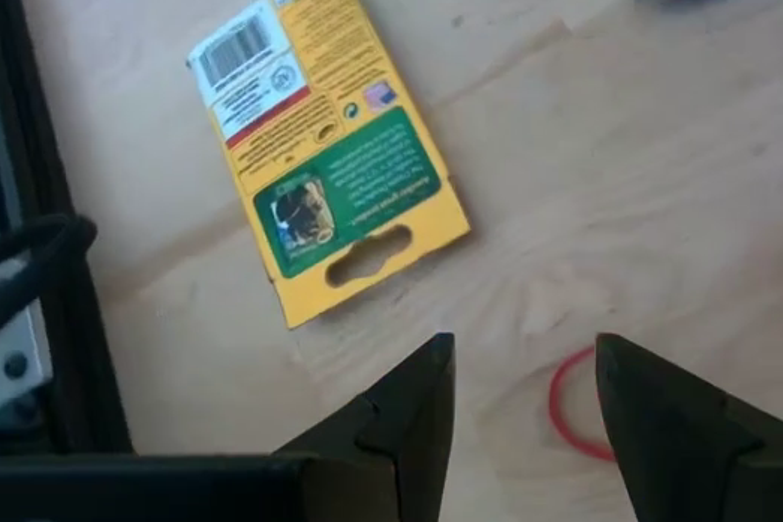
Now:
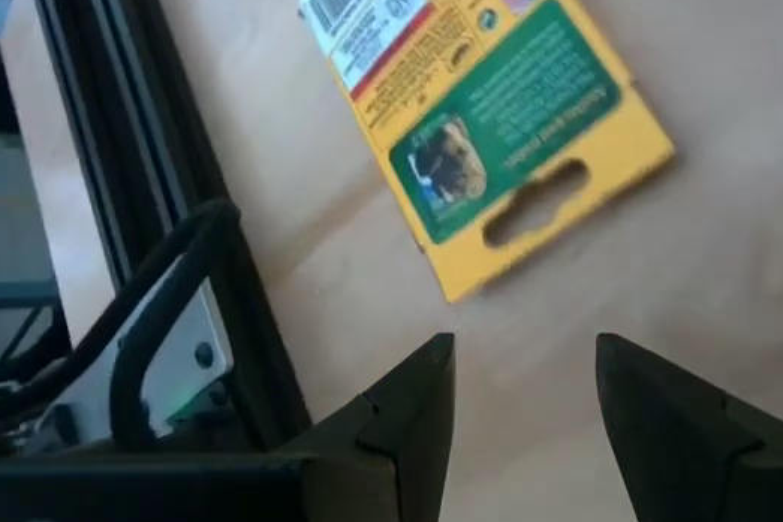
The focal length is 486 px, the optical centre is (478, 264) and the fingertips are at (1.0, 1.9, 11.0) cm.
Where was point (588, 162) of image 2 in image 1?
[412, 229]
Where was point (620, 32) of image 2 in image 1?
[444, 139]
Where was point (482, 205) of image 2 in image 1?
[328, 251]
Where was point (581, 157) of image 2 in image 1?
[408, 225]
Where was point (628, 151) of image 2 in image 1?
[440, 225]
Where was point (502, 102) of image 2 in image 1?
[354, 174]
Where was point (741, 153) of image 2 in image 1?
[512, 235]
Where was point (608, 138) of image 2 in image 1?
[428, 214]
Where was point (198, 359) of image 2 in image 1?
[7, 370]
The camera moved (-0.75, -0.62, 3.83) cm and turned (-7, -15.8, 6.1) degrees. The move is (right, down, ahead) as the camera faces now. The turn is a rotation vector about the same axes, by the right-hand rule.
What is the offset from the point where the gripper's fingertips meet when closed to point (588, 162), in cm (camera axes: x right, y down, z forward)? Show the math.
Same point in image 1: (412, 229)
Lens distortion: small
Corrected for the turn = (412, 229) rotated by (7, 15.8, -6.1) degrees = (540, 168)
Parallax in x = 540 - 588 = -48 px
Pixels from centre = 540 - 478 = 62 px
Depth = (focal length * move right - pixels from centre * move ahead) / parallax = (486 * (-0.75) - 62 * 3.83) / (-48) = (-364.5 - 237.46) / (-48) = -601.96 / (-48) = 12.5 cm
Right of the camera = (x - centre x) * depth / focal length = (588 - 478) * 12.5 / 486 = 2.8 cm
Down from the camera = (y - centre y) * depth / focal length = (162 - 264) * 12.5 / 486 = -2.6 cm
Offset = (right, down, depth) - fingertips = (2.8, -2.6, 12.5) - (1.0, 1.9, 11.0) = (1.8, -4.5, 1.5) cm
Is that point where the fingertips would close? no
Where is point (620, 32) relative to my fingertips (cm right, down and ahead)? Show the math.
Same point in image 1: (444, 139)
Lens distortion: small
Corrected for the turn = (444, 139) rotated by (7, 15.8, -6.1) degrees = (563, 68)
Parallax in x = 563 - 620 = -57 px
Pixels from centre = 563 - 478 = 85 px
Depth = (focal length * move right - pixels from centre * move ahead) / parallax = (486 * (-0.75) - 85 * 3.83) / (-57) = (-364.5 - 325.55) / (-57) = -690.05 / (-57) = 12.1 cm
Right of the camera = (x - centre x) * depth / focal length = (620 - 478) * 12.1 / 486 = 3.5 cm
Down from the camera = (y - centre y) * depth / focal length = (32 - 264) * 12.1 / 486 = -5.8 cm
Offset = (right, down, depth) - fingertips = (3.5, -5.8, 12.1) - (1.0, 1.9, 11.0) = (2.5, -7.7, 1.1) cm
Is that point where the fingertips would close? no
